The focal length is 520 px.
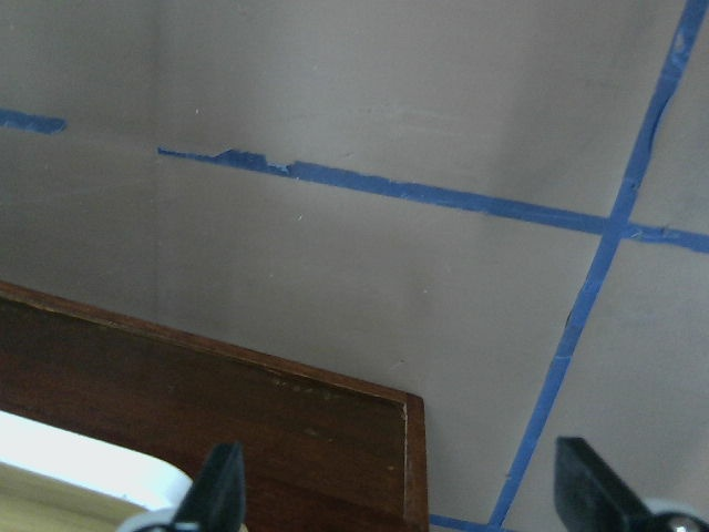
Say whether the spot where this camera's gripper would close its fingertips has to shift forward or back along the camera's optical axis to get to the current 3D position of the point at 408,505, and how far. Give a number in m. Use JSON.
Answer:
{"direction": "forward", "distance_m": 0.086}

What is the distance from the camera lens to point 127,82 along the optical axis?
0.267 m

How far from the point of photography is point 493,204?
273mm

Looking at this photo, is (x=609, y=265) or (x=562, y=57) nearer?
(x=562, y=57)

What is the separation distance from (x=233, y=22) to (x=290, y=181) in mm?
82

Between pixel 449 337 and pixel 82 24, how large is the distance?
258 millimetres

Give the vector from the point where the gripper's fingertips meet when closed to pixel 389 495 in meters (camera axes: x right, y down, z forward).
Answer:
(0.004, 0.053, 0.088)

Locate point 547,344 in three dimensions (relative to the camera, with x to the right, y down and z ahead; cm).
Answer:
(11.2, 4.6, 30.3)

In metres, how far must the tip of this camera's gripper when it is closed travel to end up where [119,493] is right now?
0.084

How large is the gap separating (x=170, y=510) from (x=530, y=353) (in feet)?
0.727

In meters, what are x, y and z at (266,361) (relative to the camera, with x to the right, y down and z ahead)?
(-0.056, 0.059, 0.320)

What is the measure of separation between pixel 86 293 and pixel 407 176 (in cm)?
21.2

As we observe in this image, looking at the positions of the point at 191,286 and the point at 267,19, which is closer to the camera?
the point at 267,19

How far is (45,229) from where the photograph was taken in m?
0.307

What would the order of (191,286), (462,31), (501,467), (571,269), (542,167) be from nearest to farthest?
(462,31) < (542,167) < (571,269) < (191,286) < (501,467)

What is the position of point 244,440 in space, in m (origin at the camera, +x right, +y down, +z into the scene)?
(-0.056, 0.087, 0.257)

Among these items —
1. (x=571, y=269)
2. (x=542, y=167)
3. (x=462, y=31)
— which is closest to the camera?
(x=462, y=31)

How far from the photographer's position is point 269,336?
321 millimetres

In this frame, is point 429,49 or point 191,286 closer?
point 429,49

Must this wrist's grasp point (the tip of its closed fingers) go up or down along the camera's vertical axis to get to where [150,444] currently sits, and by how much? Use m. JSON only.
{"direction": "down", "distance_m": 0.026}

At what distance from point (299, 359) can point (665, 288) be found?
0.706ft

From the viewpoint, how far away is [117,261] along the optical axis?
31.1 centimetres

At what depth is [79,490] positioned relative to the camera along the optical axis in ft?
0.540

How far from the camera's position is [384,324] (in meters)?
0.309

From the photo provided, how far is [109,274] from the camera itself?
31.5 centimetres

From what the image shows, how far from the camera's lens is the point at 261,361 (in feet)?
1.046

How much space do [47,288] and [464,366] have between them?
265mm
